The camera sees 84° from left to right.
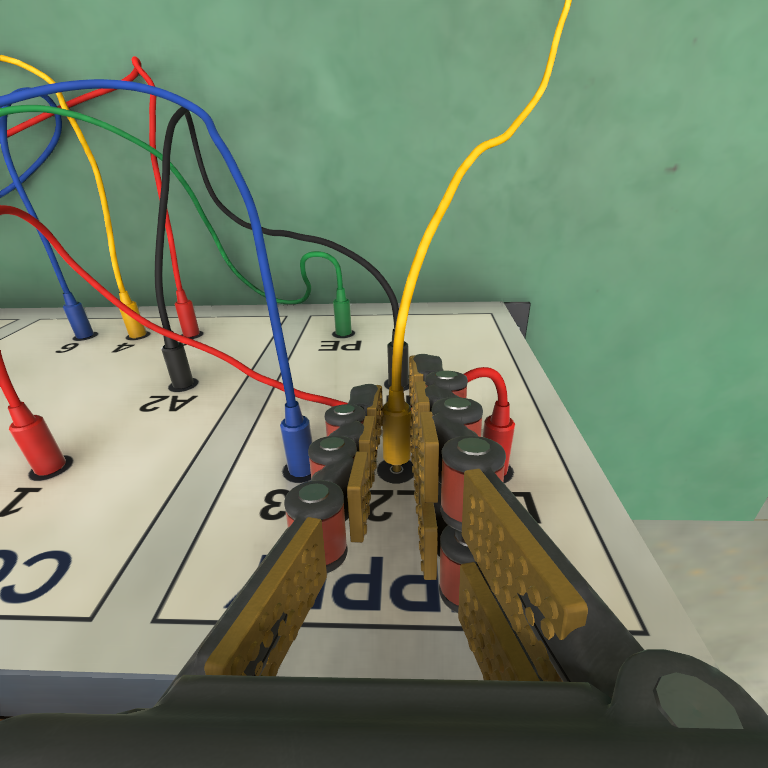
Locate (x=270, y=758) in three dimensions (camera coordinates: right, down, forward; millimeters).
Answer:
(-11, 35, 40)

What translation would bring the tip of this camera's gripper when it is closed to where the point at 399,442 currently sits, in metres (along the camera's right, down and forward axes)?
(0.002, 0.010, 0.016)

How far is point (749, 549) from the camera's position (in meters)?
1.778

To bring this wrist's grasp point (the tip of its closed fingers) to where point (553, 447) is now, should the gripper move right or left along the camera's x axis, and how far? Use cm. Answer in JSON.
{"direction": "right", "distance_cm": 8.0}

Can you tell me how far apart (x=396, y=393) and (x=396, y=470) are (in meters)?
0.042

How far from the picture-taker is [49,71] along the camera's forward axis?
31.8cm

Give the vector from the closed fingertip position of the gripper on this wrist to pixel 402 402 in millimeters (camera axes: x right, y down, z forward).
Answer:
(3, -7, 11)

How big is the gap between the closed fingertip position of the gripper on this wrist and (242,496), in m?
0.078

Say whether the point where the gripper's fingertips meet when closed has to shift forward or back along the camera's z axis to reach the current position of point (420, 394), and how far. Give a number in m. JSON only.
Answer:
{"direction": "back", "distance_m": 0.032}

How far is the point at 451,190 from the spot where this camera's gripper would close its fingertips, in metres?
0.105

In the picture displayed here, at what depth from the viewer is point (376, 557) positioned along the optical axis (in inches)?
6.26

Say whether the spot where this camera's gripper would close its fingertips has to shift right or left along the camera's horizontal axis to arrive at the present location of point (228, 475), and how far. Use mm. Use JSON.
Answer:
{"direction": "left", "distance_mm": 78}

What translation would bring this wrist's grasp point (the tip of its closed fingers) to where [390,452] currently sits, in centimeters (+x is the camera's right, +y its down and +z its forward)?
(-0.2, 1.5, 2.0)

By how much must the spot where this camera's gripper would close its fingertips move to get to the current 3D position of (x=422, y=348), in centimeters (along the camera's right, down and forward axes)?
(2.4, -4.1, 14.4)

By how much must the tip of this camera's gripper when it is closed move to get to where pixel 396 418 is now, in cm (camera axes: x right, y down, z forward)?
(0.1, -0.1, 1.0)

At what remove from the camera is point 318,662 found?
128mm

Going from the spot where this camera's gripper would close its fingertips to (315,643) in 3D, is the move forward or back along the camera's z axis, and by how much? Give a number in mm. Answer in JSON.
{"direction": "back", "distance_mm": 36}

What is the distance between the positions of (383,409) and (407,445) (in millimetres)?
20

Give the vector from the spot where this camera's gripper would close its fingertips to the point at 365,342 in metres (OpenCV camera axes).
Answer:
(-0.019, -0.047, 0.156)
